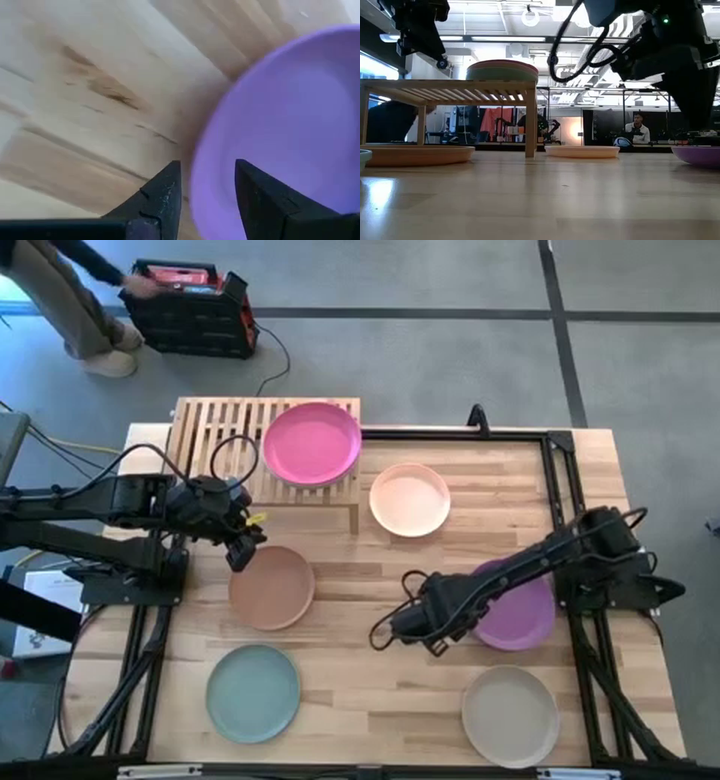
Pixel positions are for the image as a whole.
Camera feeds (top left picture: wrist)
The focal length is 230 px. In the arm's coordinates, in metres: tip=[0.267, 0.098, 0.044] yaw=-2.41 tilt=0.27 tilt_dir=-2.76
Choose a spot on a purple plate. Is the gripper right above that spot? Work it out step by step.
Purple plate: at (313, 137)
Spot straight below the gripper: (182, 121)
Error right in the image ≈ 0.118 m
Error up in the image ≈ -0.028 m
Image right, in the arm's axes = (cos(yaw), sin(yaw)) = (cos(-2.41), sin(-2.41)) = (-0.744, -0.668)
Image up, in the arm's axes = (-sin(yaw), cos(yaw)) = (0.668, -0.744)
Move = error right × image right + error up × image up = 0.118 × (-0.744, -0.668) + (-0.028) × (0.668, -0.744) = (-0.106, -0.058) m
Target = tip + move = (0.267, 0.098) + (-0.106, -0.058) = (0.161, 0.040) m
Distance to move = √((-0.106)² + (-0.058)²) = 0.121 m
Lined up (within 0.02 m)? 0.121 ≥ 0.02, so no
